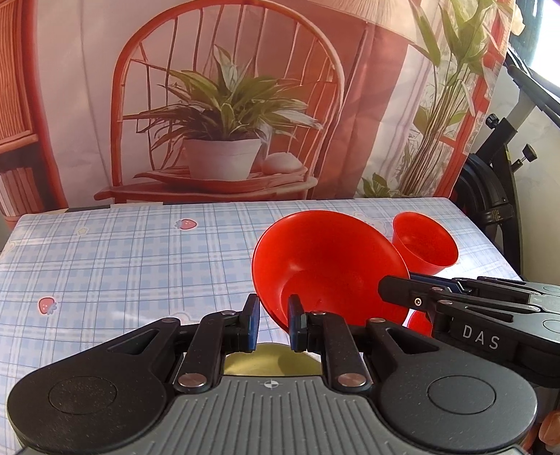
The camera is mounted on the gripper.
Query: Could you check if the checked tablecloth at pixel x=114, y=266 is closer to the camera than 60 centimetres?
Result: Yes.
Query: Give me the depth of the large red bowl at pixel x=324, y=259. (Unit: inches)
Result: 7.8 inches, roughly.
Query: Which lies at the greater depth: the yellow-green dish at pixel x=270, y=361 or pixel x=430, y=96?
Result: pixel x=430, y=96
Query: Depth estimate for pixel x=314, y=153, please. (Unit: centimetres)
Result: Depth: 55.3 centimetres.
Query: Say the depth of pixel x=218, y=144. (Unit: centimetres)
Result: I'd say 45.9 centimetres.
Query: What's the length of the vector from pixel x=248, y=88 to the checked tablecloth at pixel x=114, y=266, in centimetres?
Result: Straight line: 34.1 centimetres.
